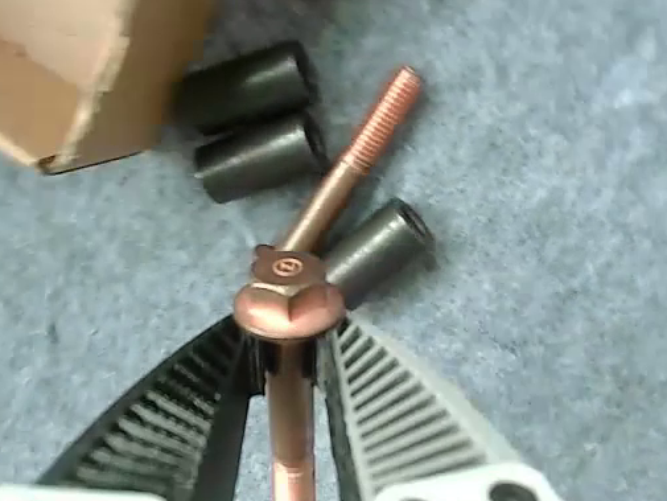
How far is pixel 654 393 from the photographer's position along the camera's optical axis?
6.63 inches

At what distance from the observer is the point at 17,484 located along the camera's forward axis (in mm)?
237

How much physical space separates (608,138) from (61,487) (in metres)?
0.143

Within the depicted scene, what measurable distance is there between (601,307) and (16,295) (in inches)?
7.62

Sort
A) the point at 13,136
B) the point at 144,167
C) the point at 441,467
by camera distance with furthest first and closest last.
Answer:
the point at 144,167, the point at 13,136, the point at 441,467

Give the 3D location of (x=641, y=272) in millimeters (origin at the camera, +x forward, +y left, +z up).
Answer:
(161, -81, -6)

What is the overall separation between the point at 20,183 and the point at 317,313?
0.138 metres

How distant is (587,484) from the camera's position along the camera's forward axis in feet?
0.588

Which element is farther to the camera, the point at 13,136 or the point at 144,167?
the point at 144,167

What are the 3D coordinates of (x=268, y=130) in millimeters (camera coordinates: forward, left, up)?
(160, 18, 33)

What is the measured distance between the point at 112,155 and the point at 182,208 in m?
0.034

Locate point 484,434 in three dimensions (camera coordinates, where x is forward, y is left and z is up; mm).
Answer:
(90, -22, -27)

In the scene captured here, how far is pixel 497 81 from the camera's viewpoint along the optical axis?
15.6cm

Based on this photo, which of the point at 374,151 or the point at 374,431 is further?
the point at 374,151

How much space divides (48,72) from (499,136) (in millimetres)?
137

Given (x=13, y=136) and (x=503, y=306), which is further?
(x=503, y=306)

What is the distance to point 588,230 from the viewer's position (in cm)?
16.1

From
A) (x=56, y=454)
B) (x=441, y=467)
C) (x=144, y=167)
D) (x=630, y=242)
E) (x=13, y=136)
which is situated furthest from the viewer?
(x=56, y=454)

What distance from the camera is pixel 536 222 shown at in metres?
0.164

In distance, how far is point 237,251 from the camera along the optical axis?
0.614ft

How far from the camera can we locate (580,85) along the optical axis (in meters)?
0.152

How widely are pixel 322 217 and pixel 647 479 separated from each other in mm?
118

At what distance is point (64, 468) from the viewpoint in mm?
82
